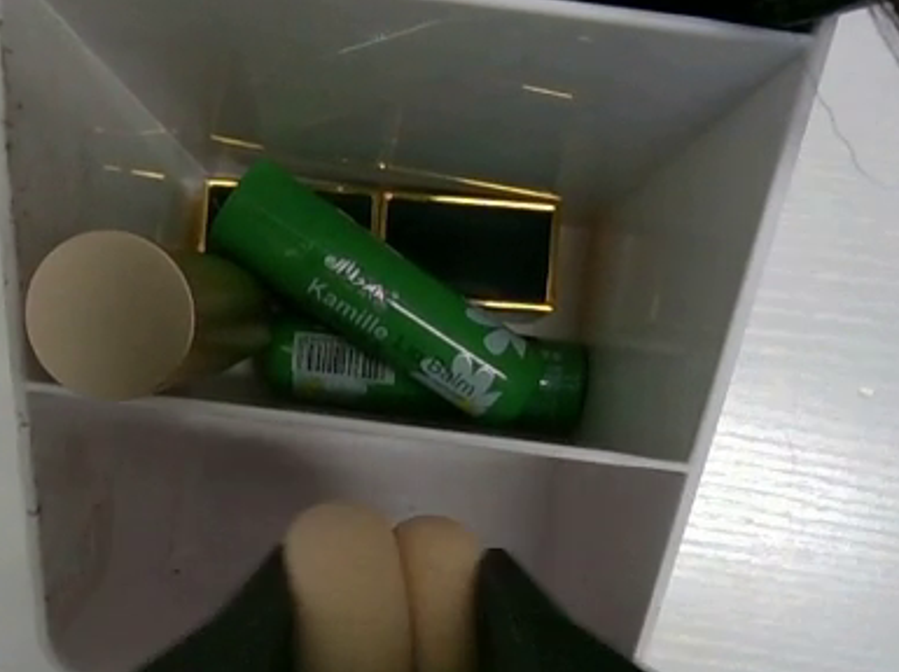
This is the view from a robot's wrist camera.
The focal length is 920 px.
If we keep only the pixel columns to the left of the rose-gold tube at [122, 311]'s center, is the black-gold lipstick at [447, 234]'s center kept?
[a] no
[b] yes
[a]
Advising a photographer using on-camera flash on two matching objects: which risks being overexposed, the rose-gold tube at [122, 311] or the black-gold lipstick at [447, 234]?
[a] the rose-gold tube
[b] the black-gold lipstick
[a]
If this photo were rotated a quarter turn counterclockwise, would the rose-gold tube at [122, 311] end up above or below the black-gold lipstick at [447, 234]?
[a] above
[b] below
[b]
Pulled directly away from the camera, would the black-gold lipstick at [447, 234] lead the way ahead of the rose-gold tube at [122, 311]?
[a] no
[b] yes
[b]
